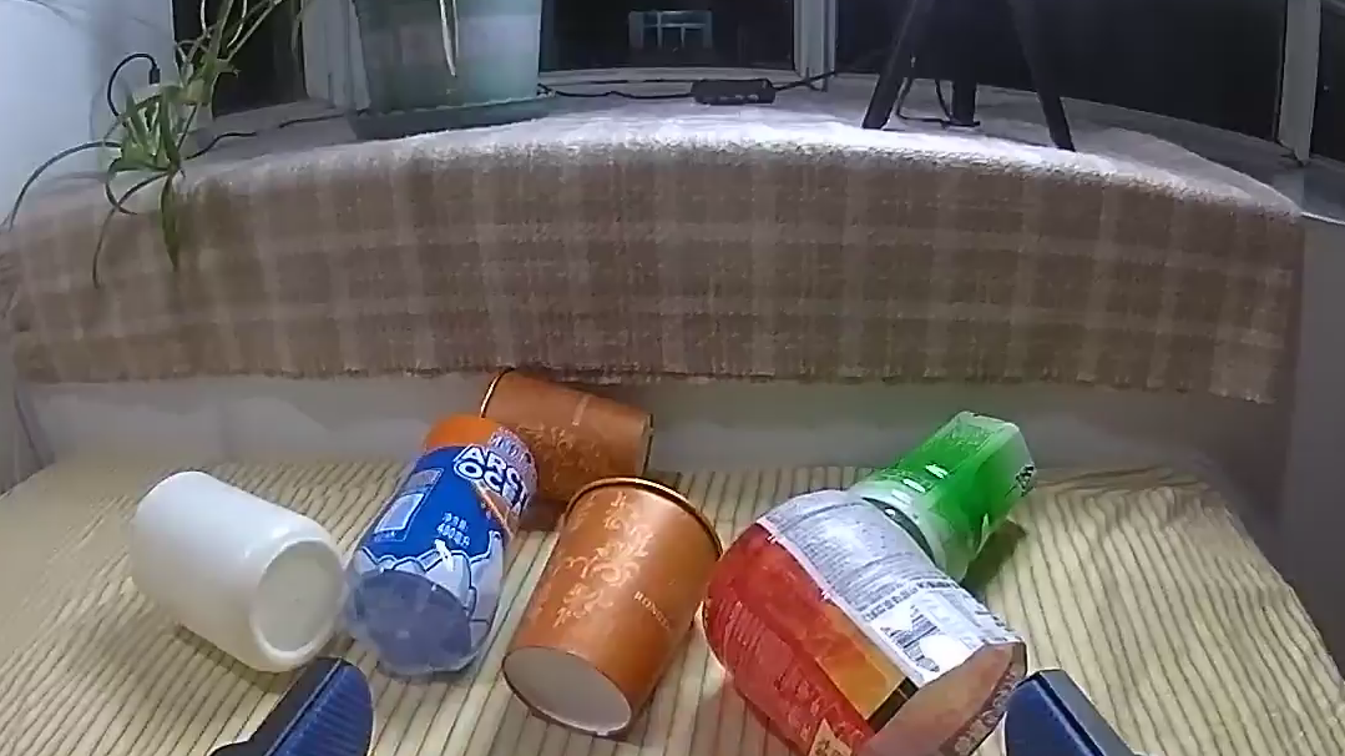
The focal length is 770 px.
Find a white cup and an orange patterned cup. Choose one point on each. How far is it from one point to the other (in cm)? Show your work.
White cup: at (249, 573), depth ≈ 27.2 cm
Orange patterned cup: at (602, 629), depth ≈ 26.6 cm
Offset across the image ≈ 14.7 cm
Depth offset = 27.2 - 26.6 = 0.6 cm
Total distance = √(offset across the image² + depth offset²) = √(14.7² + 0.6²) = 14.7 cm
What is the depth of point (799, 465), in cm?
45.3
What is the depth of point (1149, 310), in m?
0.385
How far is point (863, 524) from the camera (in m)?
0.264
